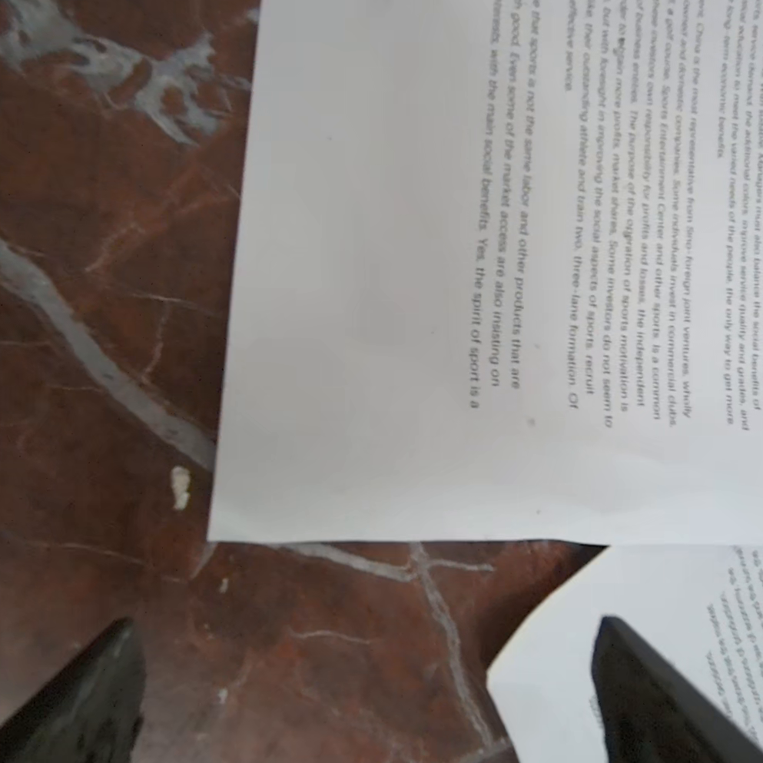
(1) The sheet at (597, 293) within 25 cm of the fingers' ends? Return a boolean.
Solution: True
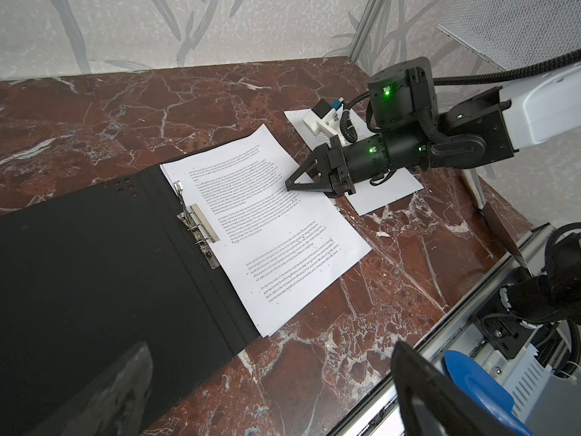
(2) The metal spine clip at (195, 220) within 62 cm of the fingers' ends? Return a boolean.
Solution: True
